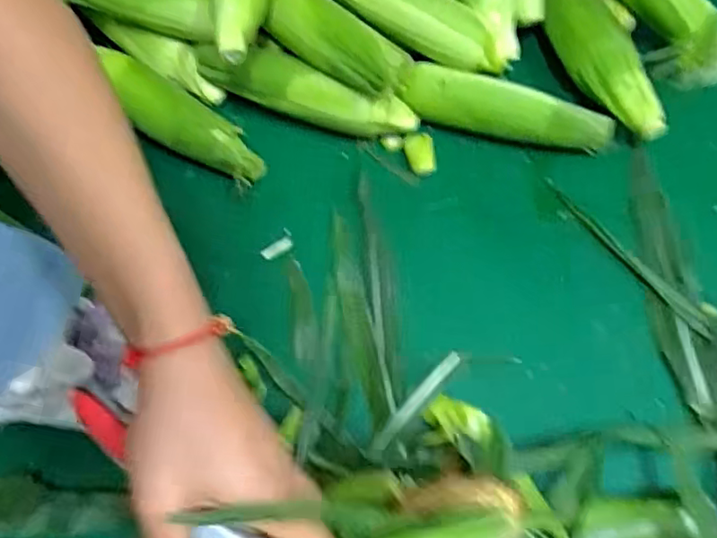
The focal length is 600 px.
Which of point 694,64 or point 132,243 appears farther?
point 694,64

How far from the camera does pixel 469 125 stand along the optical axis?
1.922ft

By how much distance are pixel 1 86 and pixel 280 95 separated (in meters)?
0.35

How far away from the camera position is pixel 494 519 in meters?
0.33

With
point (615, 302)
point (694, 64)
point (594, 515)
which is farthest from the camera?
point (694, 64)

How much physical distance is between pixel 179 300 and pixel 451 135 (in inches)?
15.52

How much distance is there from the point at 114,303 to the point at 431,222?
14.71 inches

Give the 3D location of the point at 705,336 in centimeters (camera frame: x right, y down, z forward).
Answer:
(28.3, 5.3, 51.8)

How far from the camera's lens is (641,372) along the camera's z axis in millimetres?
522

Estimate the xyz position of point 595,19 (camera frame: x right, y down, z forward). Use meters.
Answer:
(0.246, -0.262, 0.623)

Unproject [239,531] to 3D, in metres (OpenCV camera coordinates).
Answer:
(-0.054, 0.117, 0.274)

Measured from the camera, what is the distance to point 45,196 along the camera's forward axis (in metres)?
0.28

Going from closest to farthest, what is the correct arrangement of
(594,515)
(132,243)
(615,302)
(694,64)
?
(132,243) < (594,515) < (615,302) < (694,64)

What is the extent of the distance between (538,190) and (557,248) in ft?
0.19

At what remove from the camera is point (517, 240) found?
1.889 feet

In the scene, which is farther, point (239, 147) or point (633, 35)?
point (633, 35)

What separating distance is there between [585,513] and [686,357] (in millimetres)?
160

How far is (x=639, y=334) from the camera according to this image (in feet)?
1.74

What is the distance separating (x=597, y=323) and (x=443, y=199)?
6.91 inches

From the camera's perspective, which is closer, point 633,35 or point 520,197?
point 520,197

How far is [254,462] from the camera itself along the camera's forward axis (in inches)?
11.17

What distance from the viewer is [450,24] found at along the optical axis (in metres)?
0.56

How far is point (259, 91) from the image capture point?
0.58m
